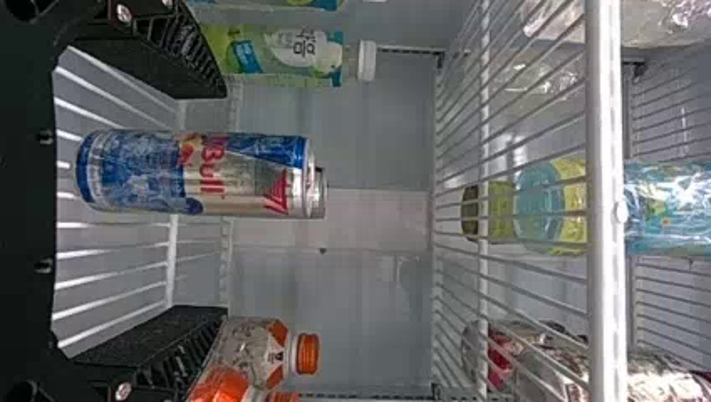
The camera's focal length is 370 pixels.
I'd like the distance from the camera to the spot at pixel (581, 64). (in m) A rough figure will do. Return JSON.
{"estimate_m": 0.35}
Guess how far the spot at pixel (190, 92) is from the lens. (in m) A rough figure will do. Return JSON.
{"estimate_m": 0.18}
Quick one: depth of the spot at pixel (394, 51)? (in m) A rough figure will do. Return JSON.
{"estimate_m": 0.49}
